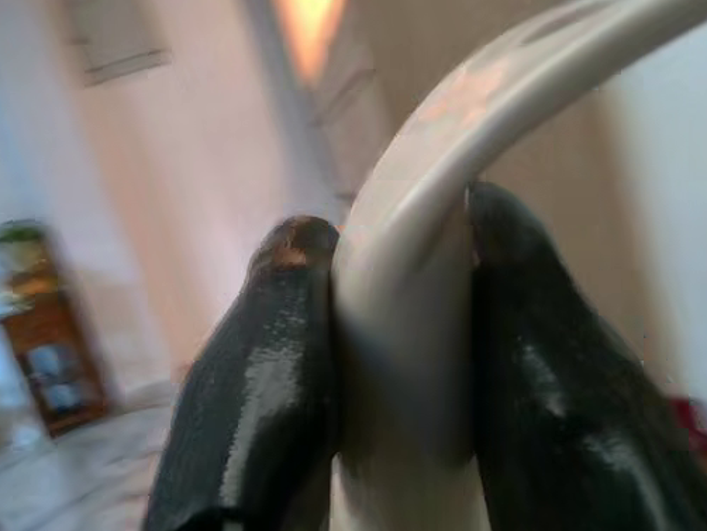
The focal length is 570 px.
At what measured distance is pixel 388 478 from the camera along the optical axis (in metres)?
0.079

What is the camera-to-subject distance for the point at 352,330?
6.8 cm

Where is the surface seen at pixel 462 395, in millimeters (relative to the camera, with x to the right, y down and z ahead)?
(14, 16, 72)

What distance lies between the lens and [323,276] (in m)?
0.071

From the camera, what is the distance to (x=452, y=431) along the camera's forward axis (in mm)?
74

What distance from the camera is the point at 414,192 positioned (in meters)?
0.065

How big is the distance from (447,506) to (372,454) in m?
0.014

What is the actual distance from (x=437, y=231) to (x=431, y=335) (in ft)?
0.042

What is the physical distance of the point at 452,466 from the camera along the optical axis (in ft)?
0.256

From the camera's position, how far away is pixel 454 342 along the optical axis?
0.069 metres

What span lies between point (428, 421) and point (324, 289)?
0.071 ft

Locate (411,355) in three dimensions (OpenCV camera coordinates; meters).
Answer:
(0.007, 0.011, 0.069)

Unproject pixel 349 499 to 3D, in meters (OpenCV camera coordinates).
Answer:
(-0.001, 0.033, 0.083)

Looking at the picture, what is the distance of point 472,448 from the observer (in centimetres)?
7.6

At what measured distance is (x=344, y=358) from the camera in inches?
2.76

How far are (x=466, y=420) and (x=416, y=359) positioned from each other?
12 millimetres
